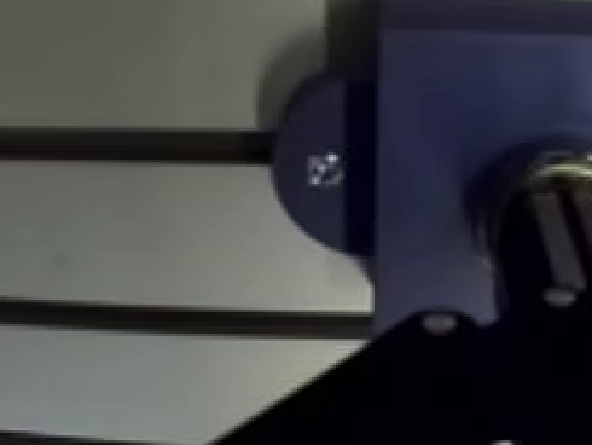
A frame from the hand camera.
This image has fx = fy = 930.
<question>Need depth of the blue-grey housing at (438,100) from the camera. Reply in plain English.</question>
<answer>In camera coordinates, the blue-grey housing at (438,100) has a depth of 6.9 inches.</answer>
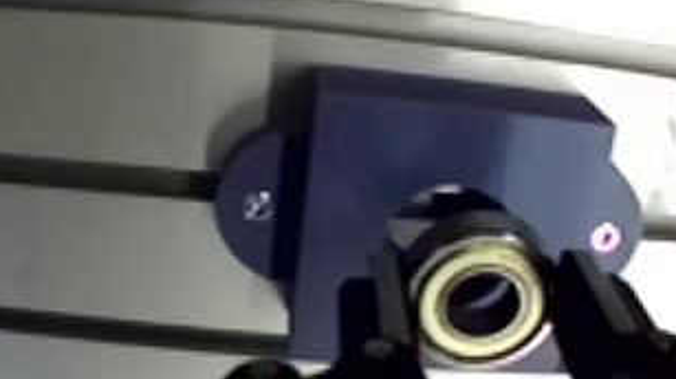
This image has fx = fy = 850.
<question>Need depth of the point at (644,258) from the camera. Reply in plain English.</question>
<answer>In camera coordinates, the point at (644,258) has a depth of 9.6 inches.</answer>
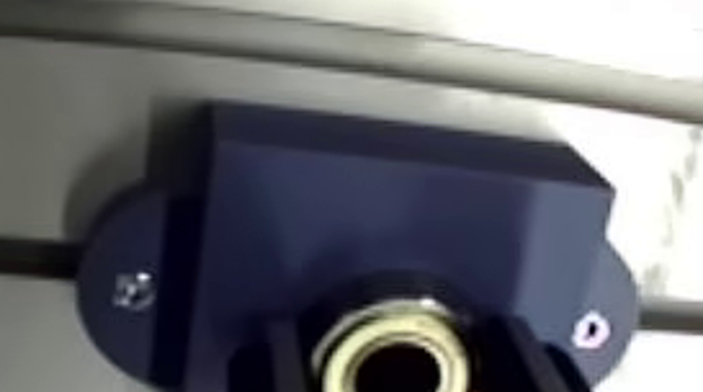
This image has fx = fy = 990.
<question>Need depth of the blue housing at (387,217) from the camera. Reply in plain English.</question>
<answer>In camera coordinates, the blue housing at (387,217) has a depth of 6.9 inches.</answer>
